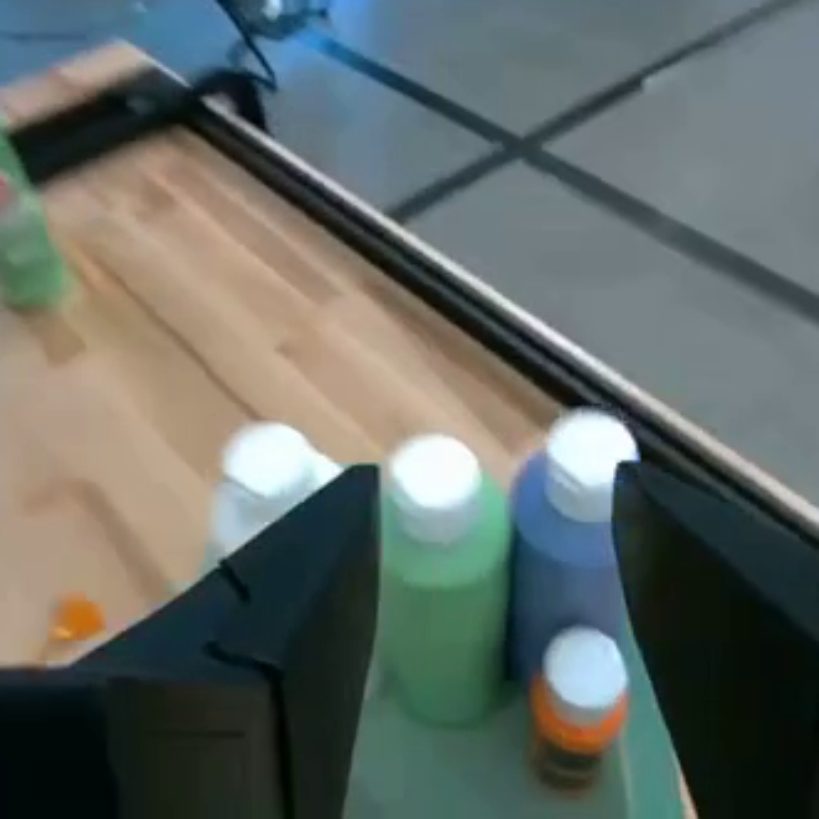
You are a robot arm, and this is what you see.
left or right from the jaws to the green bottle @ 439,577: left
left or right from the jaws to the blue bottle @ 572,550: right
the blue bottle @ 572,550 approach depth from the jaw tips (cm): 13
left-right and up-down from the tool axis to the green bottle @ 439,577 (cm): 1 left, 9 down
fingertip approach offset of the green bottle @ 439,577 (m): 0.12
